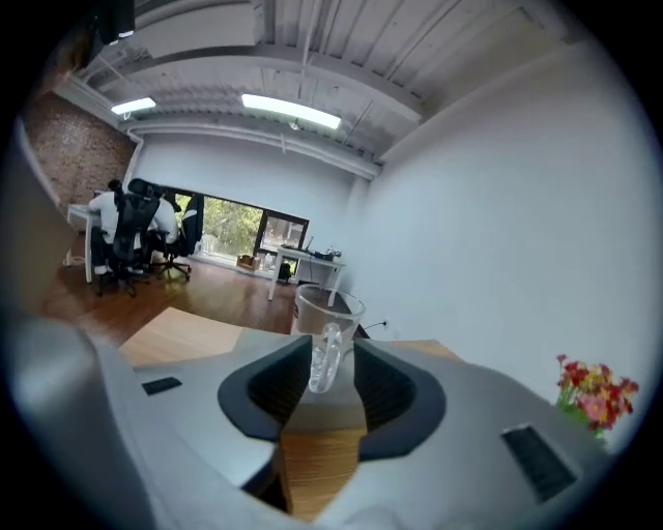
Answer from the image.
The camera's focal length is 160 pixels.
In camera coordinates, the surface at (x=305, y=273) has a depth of 320.5 cm.
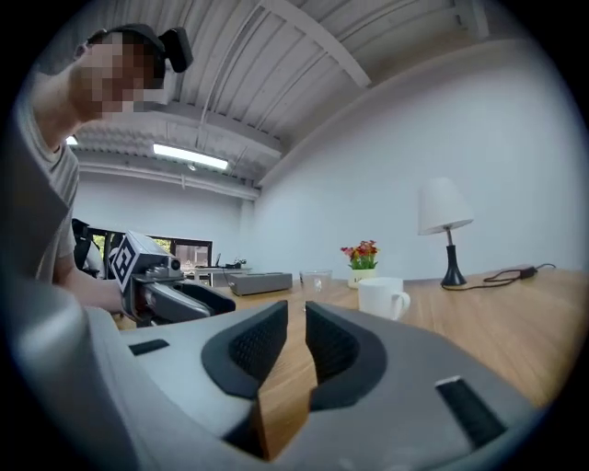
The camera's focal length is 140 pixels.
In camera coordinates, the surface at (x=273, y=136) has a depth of 229.9 cm.
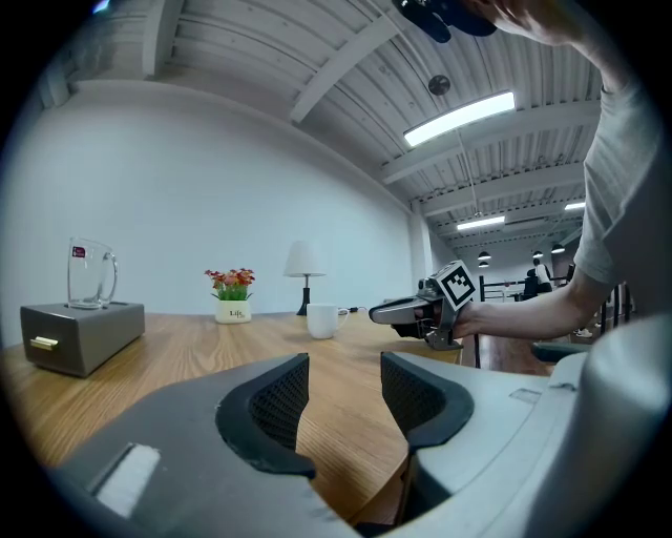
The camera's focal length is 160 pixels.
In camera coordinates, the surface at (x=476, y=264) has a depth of 397.7 cm.
